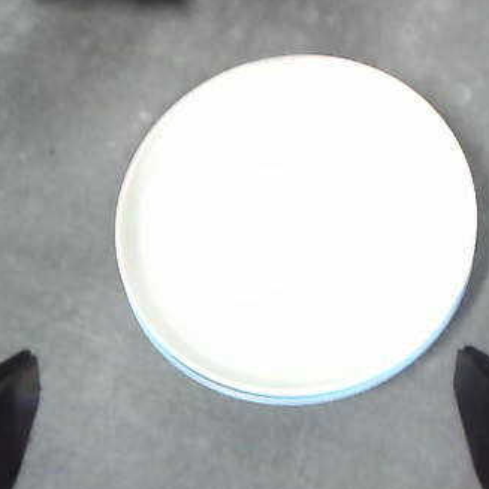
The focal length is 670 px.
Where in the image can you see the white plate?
(x=295, y=225)
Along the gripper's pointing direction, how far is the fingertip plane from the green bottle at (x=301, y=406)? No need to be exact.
green bottle not visible
